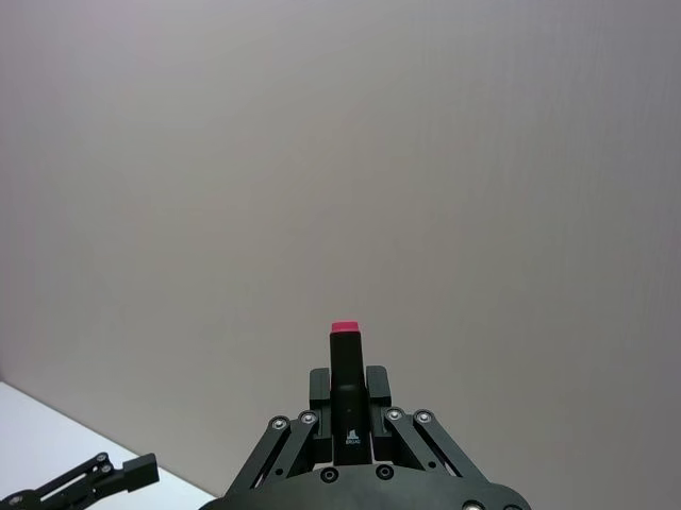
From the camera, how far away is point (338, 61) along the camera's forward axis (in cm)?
32.3

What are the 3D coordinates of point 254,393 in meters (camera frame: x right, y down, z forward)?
(-0.086, 0.142, 0.427)

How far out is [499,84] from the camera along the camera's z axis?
26.6 cm

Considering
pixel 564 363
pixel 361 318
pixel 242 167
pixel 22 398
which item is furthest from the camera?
pixel 22 398

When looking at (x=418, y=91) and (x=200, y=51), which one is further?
(x=200, y=51)

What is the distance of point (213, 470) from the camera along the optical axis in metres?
0.477

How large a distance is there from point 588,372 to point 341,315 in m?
0.185

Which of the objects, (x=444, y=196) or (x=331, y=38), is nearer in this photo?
(x=444, y=196)

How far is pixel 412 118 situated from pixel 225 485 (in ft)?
1.430

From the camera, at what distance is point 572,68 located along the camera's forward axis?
9.62 inches

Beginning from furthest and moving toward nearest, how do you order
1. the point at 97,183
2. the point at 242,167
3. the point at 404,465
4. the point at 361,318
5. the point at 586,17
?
the point at 97,183 > the point at 242,167 > the point at 361,318 > the point at 586,17 > the point at 404,465

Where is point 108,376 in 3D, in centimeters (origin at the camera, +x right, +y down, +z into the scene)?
(-31.3, 16.5, 56.4)

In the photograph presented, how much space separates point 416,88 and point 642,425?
262 mm

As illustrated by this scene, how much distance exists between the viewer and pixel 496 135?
27.2 centimetres

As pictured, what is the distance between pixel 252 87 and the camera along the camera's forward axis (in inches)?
14.60

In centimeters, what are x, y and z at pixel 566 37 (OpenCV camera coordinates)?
(13.4, -12.8, 24.4)

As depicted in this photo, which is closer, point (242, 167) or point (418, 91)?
point (418, 91)

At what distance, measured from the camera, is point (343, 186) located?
339mm

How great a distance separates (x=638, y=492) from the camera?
10.30 inches

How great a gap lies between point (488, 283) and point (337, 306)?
0.128 metres

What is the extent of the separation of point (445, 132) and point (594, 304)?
0.147 meters

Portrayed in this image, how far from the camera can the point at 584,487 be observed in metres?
0.278

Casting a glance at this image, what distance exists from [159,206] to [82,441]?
0.355 m
